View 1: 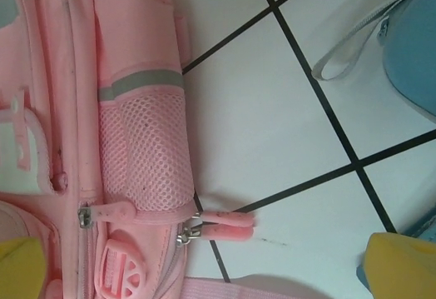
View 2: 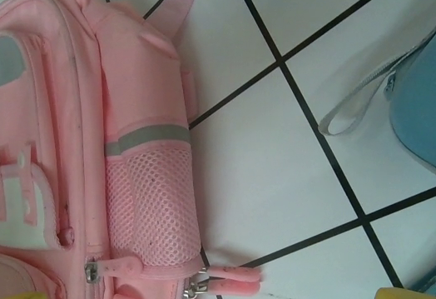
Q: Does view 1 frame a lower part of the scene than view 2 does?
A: yes
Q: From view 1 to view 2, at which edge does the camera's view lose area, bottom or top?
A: bottom
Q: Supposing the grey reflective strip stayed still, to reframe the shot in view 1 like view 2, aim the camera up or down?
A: up
